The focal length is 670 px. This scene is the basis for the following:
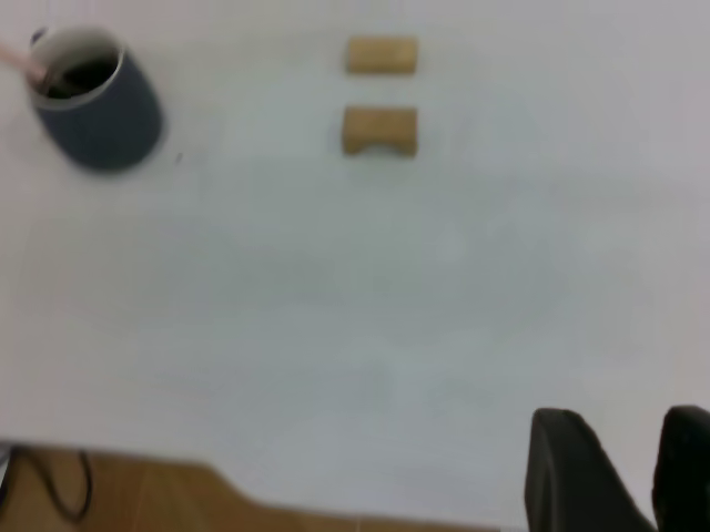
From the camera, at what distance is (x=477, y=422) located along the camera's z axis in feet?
1.25

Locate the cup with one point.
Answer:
[105, 116]

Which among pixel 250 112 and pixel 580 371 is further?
pixel 250 112

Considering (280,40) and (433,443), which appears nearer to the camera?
(433,443)

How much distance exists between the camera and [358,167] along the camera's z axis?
0.46 m

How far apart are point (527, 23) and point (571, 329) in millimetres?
236

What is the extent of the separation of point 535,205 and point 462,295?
79mm

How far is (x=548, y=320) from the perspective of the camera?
402mm

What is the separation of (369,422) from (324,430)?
0.03 m

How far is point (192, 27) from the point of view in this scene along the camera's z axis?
0.53 m

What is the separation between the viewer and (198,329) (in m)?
0.42

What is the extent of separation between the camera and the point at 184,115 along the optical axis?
49.2cm

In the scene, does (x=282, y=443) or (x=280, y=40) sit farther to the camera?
(x=280, y=40)

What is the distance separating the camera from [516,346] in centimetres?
39.8

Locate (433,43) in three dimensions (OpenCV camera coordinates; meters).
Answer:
(0.060, -0.168, 0.497)

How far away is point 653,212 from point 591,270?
0.06 meters

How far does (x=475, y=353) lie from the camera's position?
39.9 centimetres

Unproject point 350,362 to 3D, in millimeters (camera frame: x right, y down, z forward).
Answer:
(0, 55, 404)
